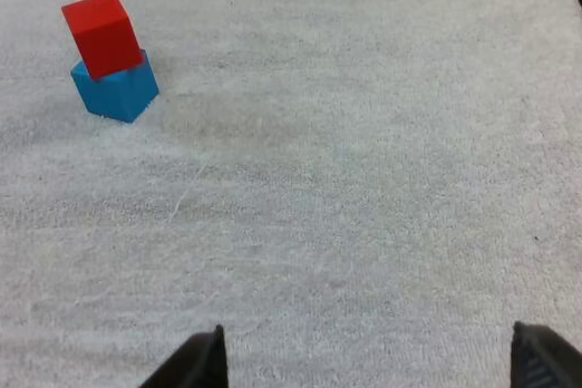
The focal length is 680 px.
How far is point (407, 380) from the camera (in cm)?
35.2
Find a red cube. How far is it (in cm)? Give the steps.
Position in the image: (98, 22)
Endpoints: (77, 44), (130, 24)
Span in pixels = sqrt((130 - 77)^2 + (44 - 24)^2) = 57 px
Actual span ≈ 3.8 cm
Depth = focal length * actual span / span in pixels = 680 * 3.8 / 57 = 45.3 cm
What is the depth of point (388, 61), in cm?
54.5
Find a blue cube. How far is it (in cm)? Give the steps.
Position in the image: (120, 95)
Endpoints: (81, 96), (155, 82)
Span in pixels = sqrt((155 - 81)^2 + (96 - 82)^2) = 75 px
Actual span ≈ 5.4 cm
Depth = focal length * actual span / span in pixels = 680 * 5.4 / 75 = 49.0 cm
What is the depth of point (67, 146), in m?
0.501
